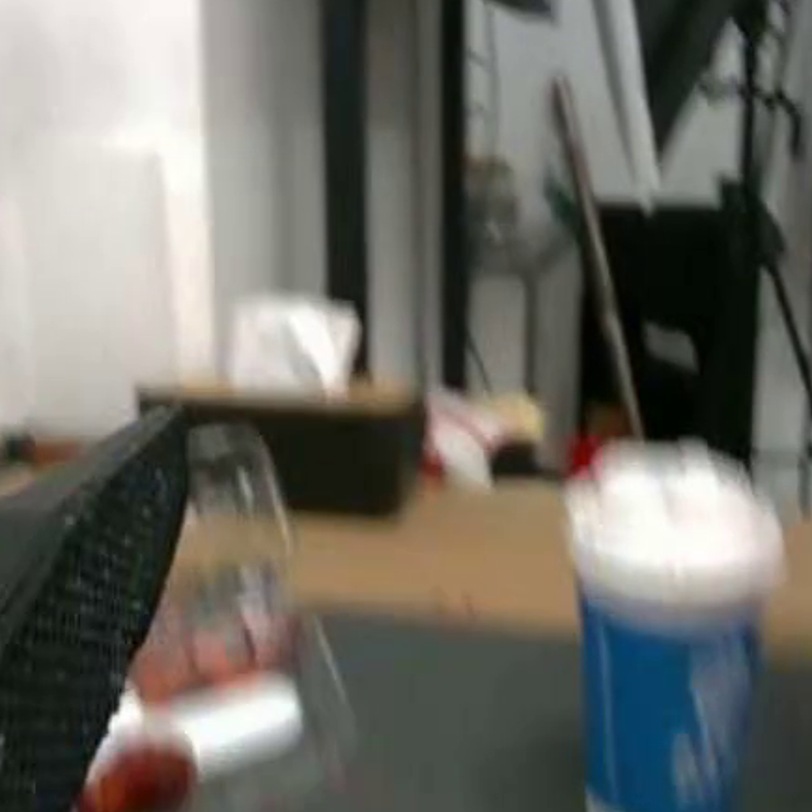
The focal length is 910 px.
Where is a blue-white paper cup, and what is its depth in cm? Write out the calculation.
Location: (672, 532)
Opposite edges: (583, 676), (760, 664)
Size in the image = √((760 − 583)² + (676 − 664)²) = 177 px
Physical size ≈ 7.3 cm
Distance from the camera = focal length × physical size / size in the image = 910 × 7.3 / 177 = 37.5 cm
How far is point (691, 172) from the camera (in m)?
2.77
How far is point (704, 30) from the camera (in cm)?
127.9
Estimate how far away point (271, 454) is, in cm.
76.8
